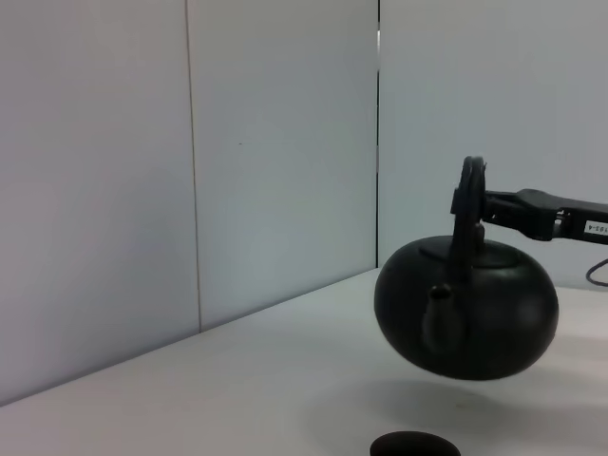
farthest of the spot at (238,117) and the spot at (38,241):
spot at (238,117)
the spot at (304,389) distance to camera (m):
0.498
the spot at (155,333) depth estimate (m):
0.621
distance from the spot at (139,228) to the spot at (304,389) (m):
0.238
the spot at (139,228) z distance from camera (m):
0.593
distance from camera to the spot at (585,244) (m):
0.812
